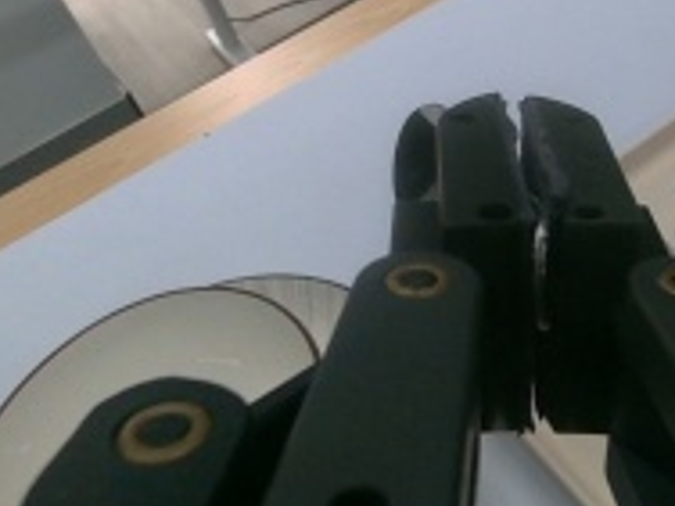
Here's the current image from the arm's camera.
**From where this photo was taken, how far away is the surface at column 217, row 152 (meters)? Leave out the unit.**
0.492

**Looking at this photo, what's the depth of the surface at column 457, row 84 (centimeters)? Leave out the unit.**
45.8

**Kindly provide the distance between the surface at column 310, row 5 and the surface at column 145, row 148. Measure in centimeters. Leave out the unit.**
174.6

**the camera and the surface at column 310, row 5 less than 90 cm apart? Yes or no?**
No

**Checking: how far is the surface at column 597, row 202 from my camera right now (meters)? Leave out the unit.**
0.088

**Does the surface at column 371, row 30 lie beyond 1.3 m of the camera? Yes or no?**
No

